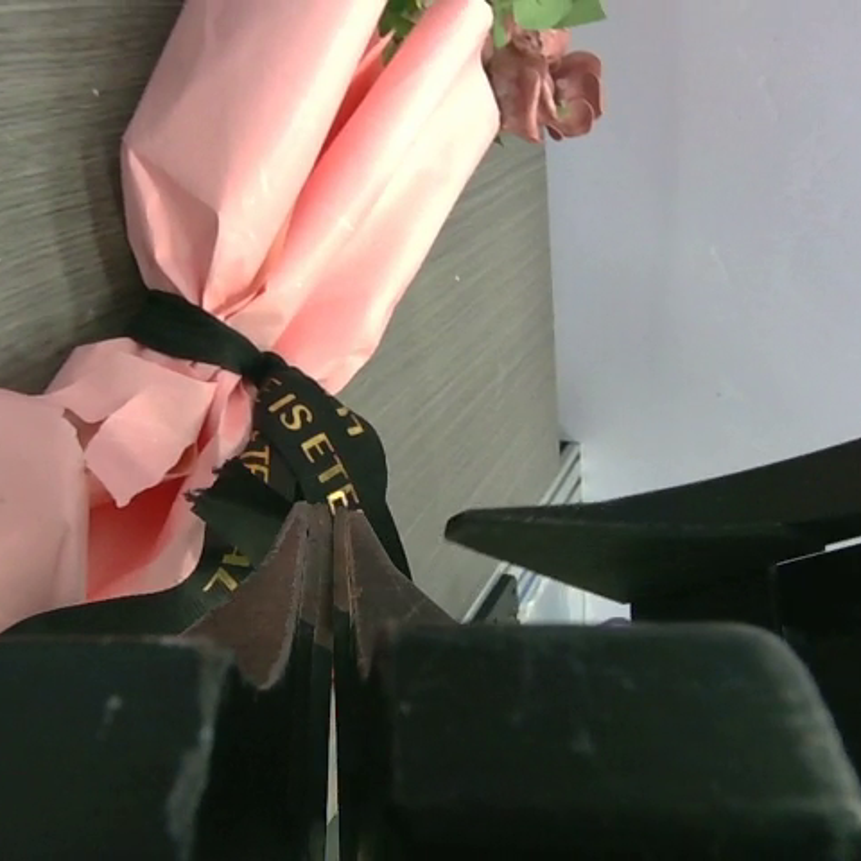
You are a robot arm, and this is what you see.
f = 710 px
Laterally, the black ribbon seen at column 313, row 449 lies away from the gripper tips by 0.5 cm to the left.
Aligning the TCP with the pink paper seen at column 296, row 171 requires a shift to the left.
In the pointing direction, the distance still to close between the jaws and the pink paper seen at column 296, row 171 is 11.6 cm.
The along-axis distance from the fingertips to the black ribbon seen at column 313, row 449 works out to 4.8 cm.
